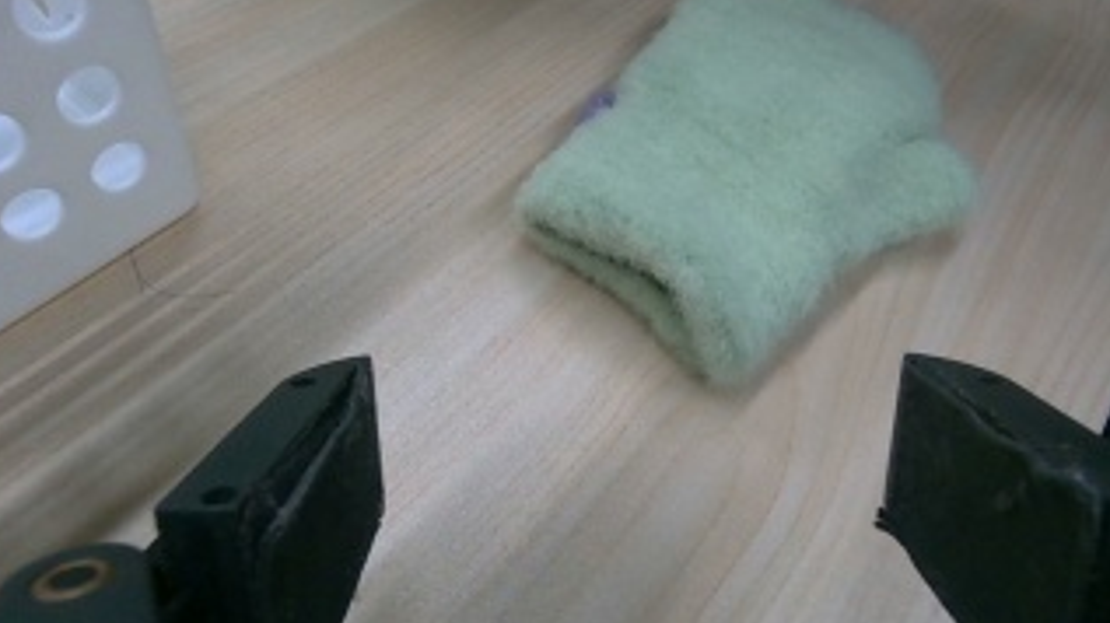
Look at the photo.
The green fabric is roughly 7 centimeters across.
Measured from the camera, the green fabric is 16 centimeters away.
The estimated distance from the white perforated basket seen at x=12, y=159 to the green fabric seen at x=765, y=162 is 13 centimeters.
